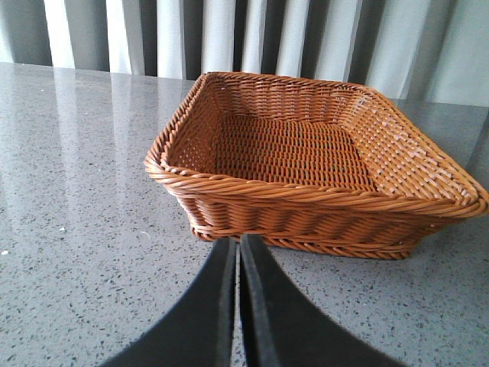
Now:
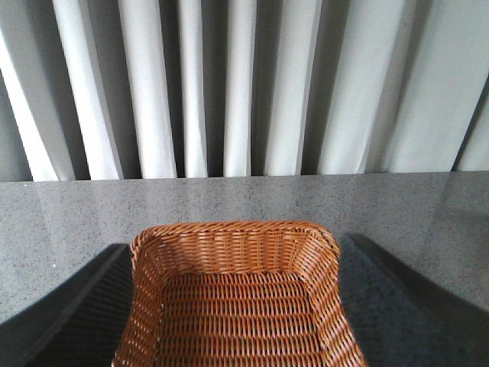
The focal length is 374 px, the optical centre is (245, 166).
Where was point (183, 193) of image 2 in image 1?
hidden
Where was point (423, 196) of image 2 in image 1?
[463, 114]
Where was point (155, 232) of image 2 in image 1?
[220, 74]
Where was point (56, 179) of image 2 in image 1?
[129, 72]
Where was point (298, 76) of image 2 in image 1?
out of view
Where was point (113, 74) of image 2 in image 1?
out of view
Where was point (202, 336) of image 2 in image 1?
[255, 142]
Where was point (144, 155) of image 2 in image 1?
[207, 59]
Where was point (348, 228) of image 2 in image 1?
hidden
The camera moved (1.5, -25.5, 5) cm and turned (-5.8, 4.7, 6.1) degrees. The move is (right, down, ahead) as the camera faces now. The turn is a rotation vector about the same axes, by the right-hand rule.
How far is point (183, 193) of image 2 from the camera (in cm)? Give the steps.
In image 1: hidden, so can't triangulate
Depth by eye: about 64.3 cm
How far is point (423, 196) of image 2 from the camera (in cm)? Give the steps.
In image 1: (463, 114)
Lens distortion: small
Corrected for the turn = (463, 114) rotated by (5.8, -4.7, -6.1) degrees = (419, 57)
Parallax in y = 57 - 196 = -139 px
Pixels from centre = 57 - 166 = -109 px
Depth = (focal length * move down - pixels from centre * move ahead) / parallax = (374 * (-25.5) - (-109) * 5) / (-139) = (-9537 - (-545)) / (-139) = -8992 / (-139) = 64.7 cm
